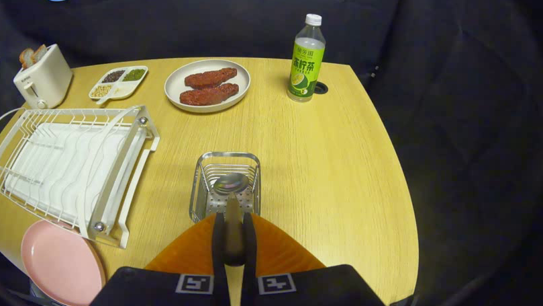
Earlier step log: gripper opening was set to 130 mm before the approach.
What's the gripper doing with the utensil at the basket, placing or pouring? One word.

Placing

Camera-to-divided dish @ <119, 81> range (m)?

~0.450 m.

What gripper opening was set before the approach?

130 mm

Depth comparison between the round white dish @ <180, 81> and the tabletop @ <339, 162>: which is farther?

The round white dish.

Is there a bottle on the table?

Yes, there is.

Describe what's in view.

A gripper reaches over a wooden table toward a small metal basket with a spoon, with a dish rack, a pink plate, a toaster, a divided dish, a plate of meat-like pieces and a bottle around it.

the rack @ <70, 165> further than 0.63 m from cam

No.

Camera-wise, point <389, 109> or the green bottle @ <306, 60>, which is closer?

The green bottle @ <306, 60>.

